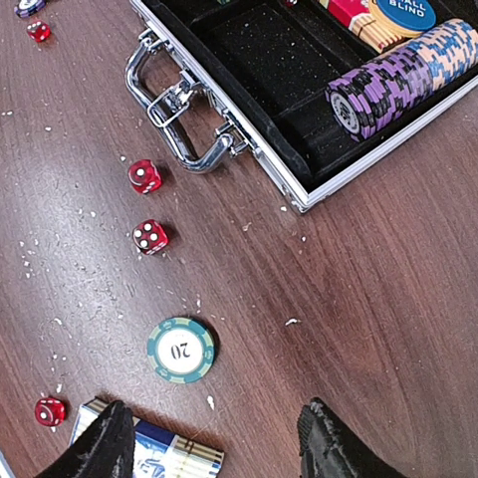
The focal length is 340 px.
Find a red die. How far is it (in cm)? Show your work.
Pixel: (150, 238)
Endpoints: (141, 223), (158, 250)
Size in pixels = √((158 - 141)² + (250 - 223)²) = 32 px
True size ≈ 1.8 cm
Distance from the camera = focal length · true size / size in pixels = 340 · 1.8 / 32 = 19.1 cm
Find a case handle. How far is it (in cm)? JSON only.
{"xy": [175, 99], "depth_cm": 19.7}
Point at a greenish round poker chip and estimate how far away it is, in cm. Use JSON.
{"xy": [181, 353], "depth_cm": 18.7}
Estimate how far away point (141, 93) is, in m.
0.212
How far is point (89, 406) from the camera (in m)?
0.179
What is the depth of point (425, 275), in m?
0.183
